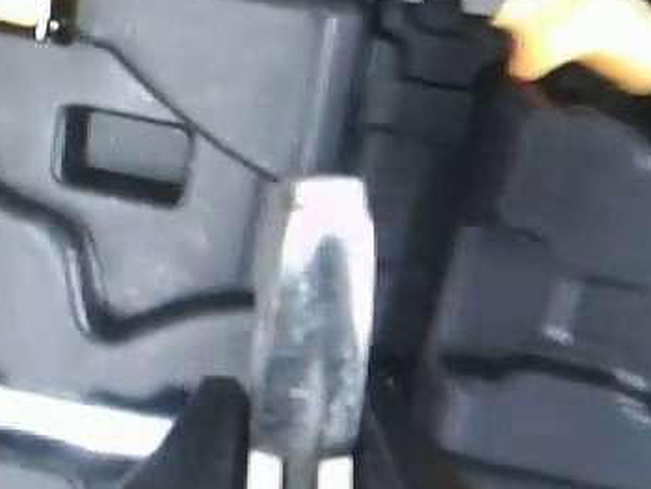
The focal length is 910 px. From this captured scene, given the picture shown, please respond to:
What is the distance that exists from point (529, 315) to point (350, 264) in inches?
3.74

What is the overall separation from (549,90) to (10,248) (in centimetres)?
11.0

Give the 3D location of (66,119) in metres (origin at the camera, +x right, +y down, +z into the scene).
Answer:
(-0.053, -0.026, 0.185)

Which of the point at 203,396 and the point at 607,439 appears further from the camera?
the point at 607,439

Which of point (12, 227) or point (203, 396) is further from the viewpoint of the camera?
point (12, 227)

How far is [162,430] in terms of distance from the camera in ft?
0.628

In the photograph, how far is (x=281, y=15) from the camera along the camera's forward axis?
163 millimetres

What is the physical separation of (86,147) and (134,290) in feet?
0.105

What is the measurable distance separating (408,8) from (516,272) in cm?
5.6

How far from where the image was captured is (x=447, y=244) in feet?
0.614

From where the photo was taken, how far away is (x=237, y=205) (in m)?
0.184

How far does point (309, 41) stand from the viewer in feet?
0.540

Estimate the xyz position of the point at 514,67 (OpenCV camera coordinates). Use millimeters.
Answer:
(36, -34, 177)

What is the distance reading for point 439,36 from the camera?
183mm

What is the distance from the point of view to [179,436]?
9.8cm

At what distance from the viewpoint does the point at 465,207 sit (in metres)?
0.182

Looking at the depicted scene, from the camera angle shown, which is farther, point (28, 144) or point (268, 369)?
point (28, 144)

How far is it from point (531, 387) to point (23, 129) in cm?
11.4

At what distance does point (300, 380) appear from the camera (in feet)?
0.336

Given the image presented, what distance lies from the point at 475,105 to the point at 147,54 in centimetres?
6.5

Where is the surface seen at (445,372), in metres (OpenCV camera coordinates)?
(0.024, 0.026, 0.186)
